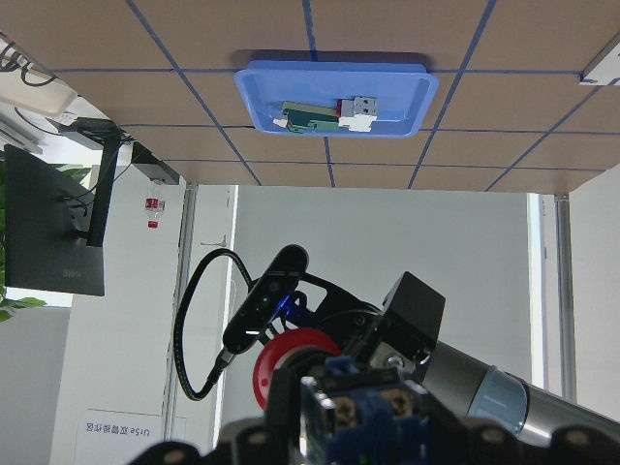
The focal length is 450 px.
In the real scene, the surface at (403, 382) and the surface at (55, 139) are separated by 1.49m, point to point.
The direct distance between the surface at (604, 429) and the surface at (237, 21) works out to 0.69m.
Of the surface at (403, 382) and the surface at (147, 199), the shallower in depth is the surface at (403, 382).
